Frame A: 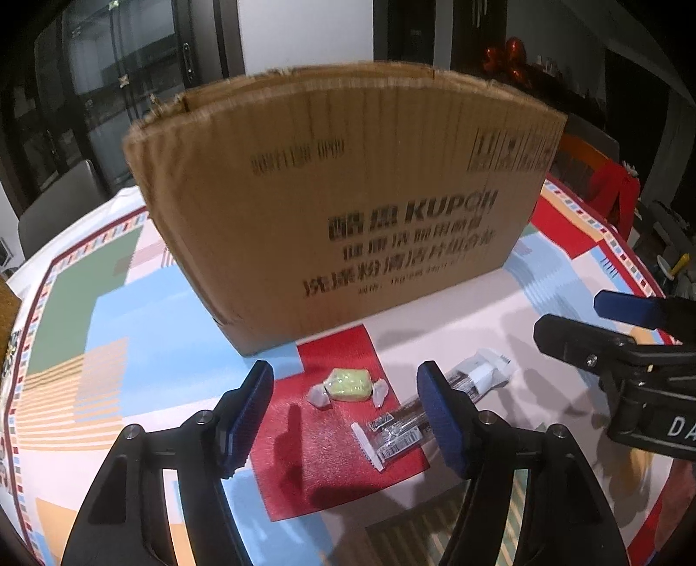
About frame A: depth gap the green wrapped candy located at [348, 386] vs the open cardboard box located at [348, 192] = 2 inches.
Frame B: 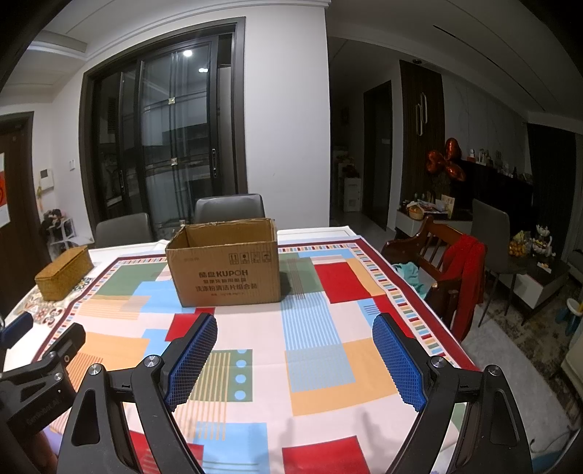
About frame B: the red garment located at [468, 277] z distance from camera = 22 inches.
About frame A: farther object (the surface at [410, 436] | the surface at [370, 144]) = The surface at [410, 436].
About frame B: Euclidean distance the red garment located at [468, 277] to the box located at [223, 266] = 28 inches.
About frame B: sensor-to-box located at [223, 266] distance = 17 inches.
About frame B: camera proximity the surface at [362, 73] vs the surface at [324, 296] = The surface at [324, 296].
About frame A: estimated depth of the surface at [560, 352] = 3 inches.
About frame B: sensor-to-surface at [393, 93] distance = 82 inches.
